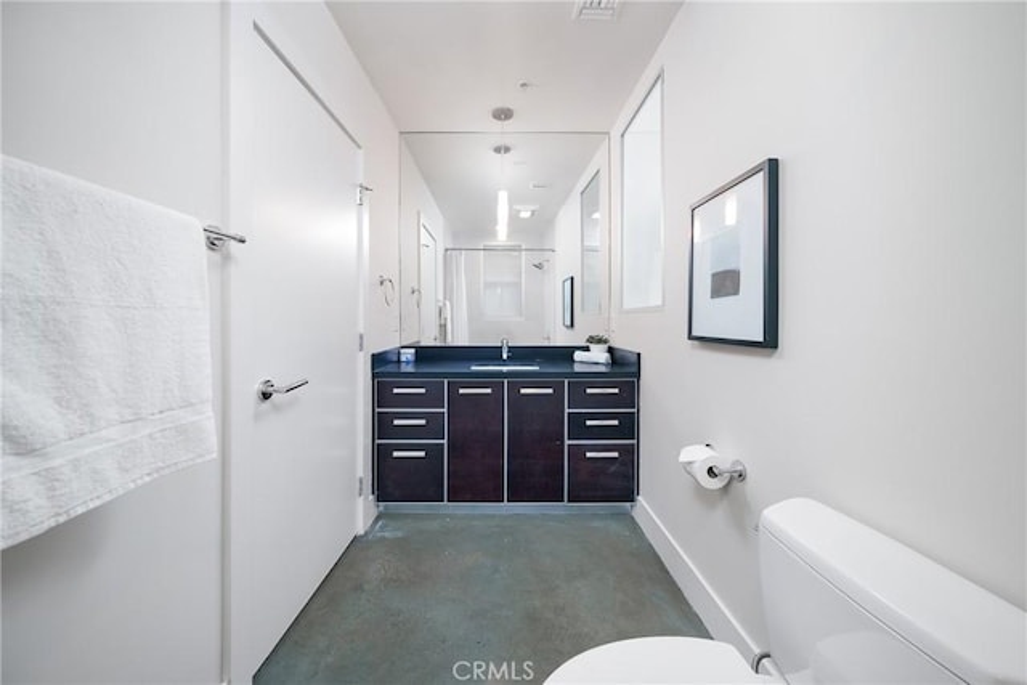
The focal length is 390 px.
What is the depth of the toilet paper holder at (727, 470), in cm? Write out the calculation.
Edges: (707, 467), (746, 472)
Actual span: about 12.7 cm
Span in the image = sqrt((746 - 707)^2 + (472 - 467)^2) = 39 px
Depth = focal length * actual span / span in the image = 390 * 12.7 / 39 = 127.0 cm
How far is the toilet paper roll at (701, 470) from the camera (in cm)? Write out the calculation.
Edges: (678, 461), (730, 461)
Actual span: about 17.6 cm
Span in the image = 730 - 678 = 52 px
Depth = focal length * actual span / span in the image = 390 * 17.6 / 52 = 132.0 cm
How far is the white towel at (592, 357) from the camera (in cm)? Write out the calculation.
Edges: (573, 356), (611, 358)
Actual span: about 25.8 cm
Span in the image = sqrt((611 - 573)^2 + (358 - 356)^2) = 38 px
Depth = focal length * actual span / span in the image = 390 * 25.8 / 38 = 264.8 cm
